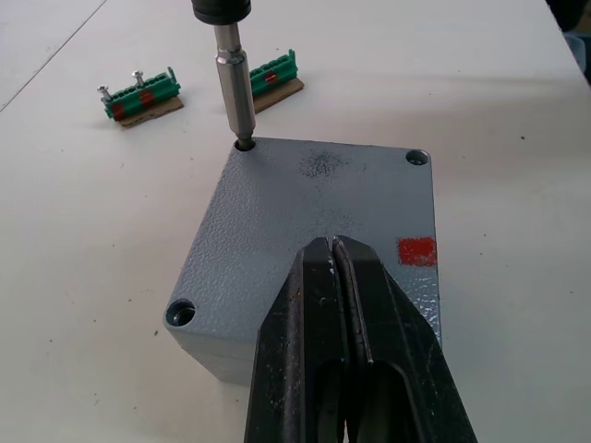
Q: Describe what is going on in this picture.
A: A grey box with a textured top sits on a pale surface, with a metal driver bit reaching into a hole at one of its corners. Dark gripper fingers come in from the bottom of the view. Two green parts with red marks rest on brown pieces behind the box.
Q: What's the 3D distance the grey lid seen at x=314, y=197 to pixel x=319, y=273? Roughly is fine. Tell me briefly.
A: Roughly 0.04 m in a straight line.
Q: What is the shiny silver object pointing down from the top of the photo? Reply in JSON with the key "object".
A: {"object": "screwdriver bit"}
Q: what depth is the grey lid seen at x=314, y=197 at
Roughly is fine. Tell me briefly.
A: Depth: 0.12 m.
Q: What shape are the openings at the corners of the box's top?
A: The openings are round.
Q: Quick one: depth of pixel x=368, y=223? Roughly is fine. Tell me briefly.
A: 0.11 m, roughly.
